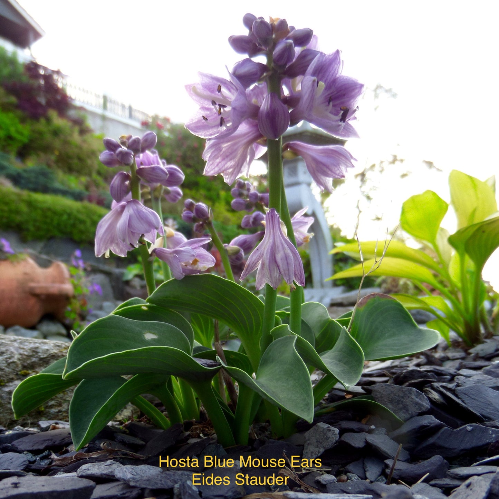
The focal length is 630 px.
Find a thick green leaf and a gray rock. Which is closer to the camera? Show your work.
Thick green leaf: at (216, 305), depth ≈ 33.6 cm
Gray rock: at (150, 476), depth ≈ 29.6 cm
Depths: 29.6 < 33.6
Closer to the camera: gray rock
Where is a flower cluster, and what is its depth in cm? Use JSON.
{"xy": [275, 109], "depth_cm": 30.1}
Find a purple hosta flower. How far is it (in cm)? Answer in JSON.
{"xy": [328, 96], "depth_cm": 31.2}
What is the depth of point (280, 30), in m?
0.316
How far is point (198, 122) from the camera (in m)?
0.341
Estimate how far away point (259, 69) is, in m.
0.313
